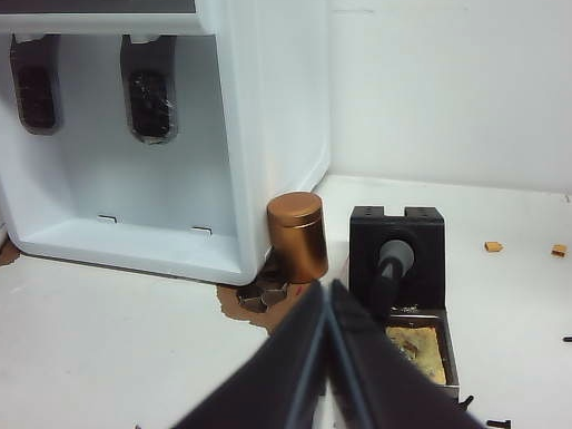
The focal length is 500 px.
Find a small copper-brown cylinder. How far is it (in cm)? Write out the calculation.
Location: (294, 212)
Edges: (292, 193), (302, 282)
Span in the image = √((302 - 292)² + (282 - 193)²) = 90 px
Physical span ≈ 7.5 cm
Distance = focal length · physical span / span in the image = 500 · 7.5 / 90 = 41.7 cm
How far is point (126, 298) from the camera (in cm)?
41.8
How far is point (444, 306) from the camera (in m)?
0.37
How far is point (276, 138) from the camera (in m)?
0.43
